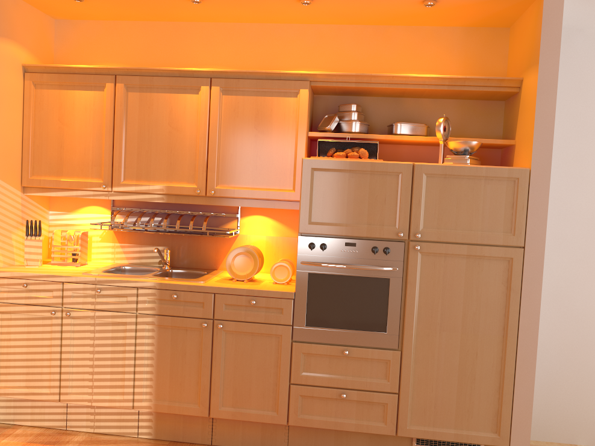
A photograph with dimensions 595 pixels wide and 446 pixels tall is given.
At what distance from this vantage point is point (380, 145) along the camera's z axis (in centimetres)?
345

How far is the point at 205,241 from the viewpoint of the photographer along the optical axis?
11.8 feet

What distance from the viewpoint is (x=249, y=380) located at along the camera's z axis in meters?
3.01

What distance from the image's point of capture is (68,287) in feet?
10.1

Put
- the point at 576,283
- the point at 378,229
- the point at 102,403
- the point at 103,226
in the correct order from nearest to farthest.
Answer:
the point at 378,229, the point at 102,403, the point at 576,283, the point at 103,226

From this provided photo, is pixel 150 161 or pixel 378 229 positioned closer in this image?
pixel 378 229

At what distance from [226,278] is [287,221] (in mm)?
579

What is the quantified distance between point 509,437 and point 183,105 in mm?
2636

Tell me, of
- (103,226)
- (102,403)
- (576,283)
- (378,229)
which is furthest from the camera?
(103,226)

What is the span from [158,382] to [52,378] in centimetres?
64

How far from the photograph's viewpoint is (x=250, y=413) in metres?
3.00

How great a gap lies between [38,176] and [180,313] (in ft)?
4.31

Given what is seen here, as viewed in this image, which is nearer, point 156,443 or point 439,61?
point 156,443

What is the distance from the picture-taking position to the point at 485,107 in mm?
3368

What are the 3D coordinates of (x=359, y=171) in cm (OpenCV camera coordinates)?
(33, -28, 288)

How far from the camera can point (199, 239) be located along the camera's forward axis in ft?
11.8

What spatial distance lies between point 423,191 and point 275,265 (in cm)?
97

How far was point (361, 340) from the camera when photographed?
2923 mm

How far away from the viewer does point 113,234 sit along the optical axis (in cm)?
366

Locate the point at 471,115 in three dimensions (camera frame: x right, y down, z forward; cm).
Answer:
(110, -68, 338)

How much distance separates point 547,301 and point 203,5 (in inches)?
111

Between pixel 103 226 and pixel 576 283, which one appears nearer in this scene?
pixel 576 283

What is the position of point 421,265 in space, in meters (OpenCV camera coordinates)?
(0.67, 0.23, 2.88)
